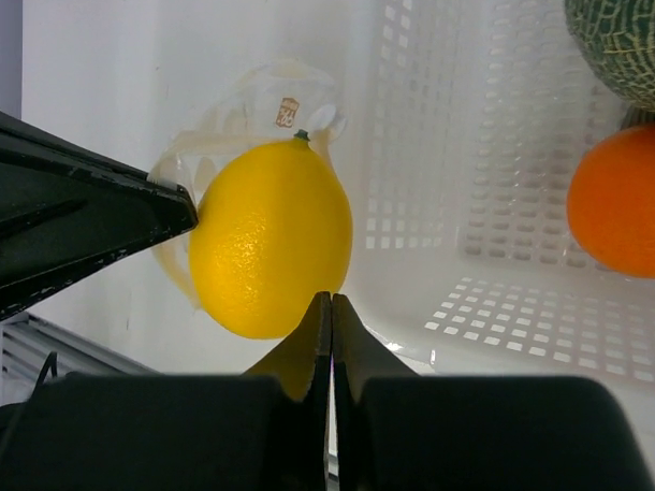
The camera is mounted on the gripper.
Operator: Which of the white perforated basket at (504, 298) and the yellow lemon at (273, 239) is at the front, depth-wise?
Robot: the yellow lemon
Operator: Which of the spot at pixel (3, 196) and the grey-green melon at (627, 40) is at the front, depth-wise?
Robot: the spot at pixel (3, 196)
Operator: Which of the spot at pixel (77, 4) and the spot at pixel (373, 84) is at the front, depth-wise?
Robot: the spot at pixel (373, 84)
Operator: Which of the spot at pixel (636, 402) and the spot at pixel (558, 313) is at the front, depth-wise?
Robot: the spot at pixel (636, 402)
Operator: Which of the spot at pixel (526, 133) and the spot at pixel (70, 289) is at the front, depth-wise?
Robot: the spot at pixel (526, 133)
Operator: distance the white perforated basket at (504, 298) and the grey-green melon at (627, 40)
Robot: 14.6 cm
